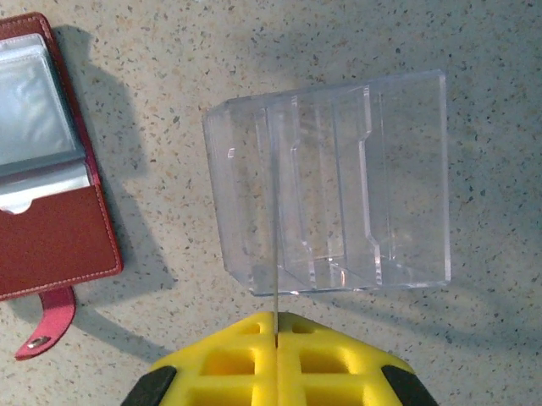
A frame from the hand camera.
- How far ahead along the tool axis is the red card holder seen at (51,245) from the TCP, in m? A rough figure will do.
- around 0.10 meters
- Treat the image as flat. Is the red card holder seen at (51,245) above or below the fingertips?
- above
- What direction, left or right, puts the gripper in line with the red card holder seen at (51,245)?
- left
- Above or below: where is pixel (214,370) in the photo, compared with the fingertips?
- below
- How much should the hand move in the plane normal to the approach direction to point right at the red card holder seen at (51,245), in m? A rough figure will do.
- 0.14 meters left, 0.04 meters down
